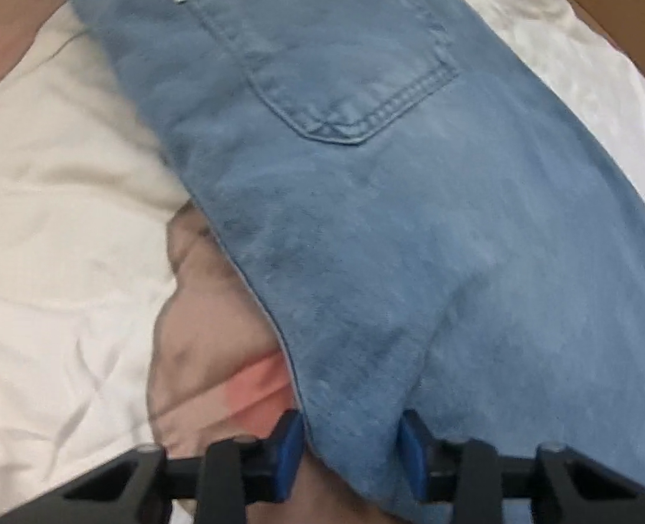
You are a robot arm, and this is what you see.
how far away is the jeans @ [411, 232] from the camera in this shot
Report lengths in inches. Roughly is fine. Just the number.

8

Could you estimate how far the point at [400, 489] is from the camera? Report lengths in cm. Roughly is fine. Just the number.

16

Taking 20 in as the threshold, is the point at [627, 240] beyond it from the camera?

no

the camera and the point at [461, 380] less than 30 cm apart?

yes

